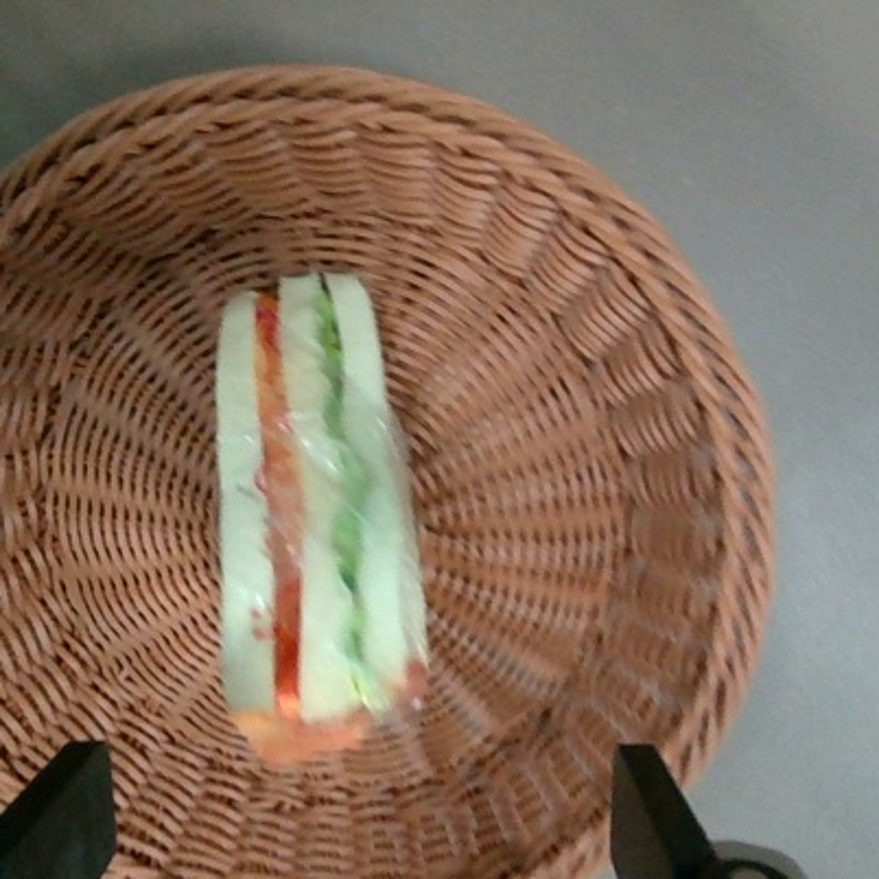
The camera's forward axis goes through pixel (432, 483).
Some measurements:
(1) Assuming the axes x right, y down, z forward, what is the location of the sandwich in centimetres relative to the camera?
Solution: (-3.1, 1.1, 23.0)
